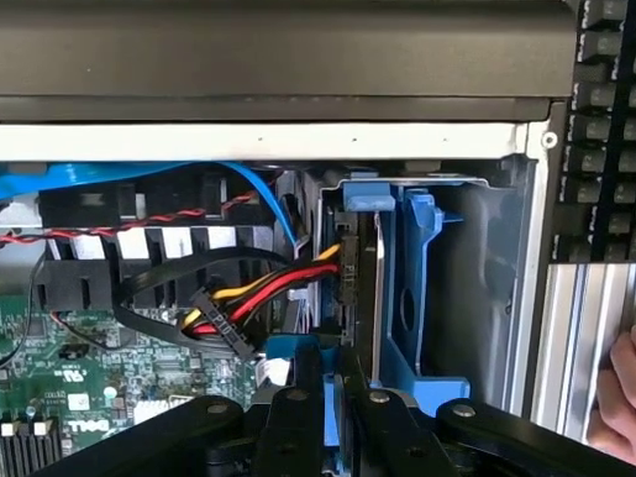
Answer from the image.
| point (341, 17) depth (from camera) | 141 mm |
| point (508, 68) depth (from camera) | 148 mm |
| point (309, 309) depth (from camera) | 225 mm |
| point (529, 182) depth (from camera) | 163 mm |
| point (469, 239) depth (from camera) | 212 mm |
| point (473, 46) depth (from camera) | 146 mm |
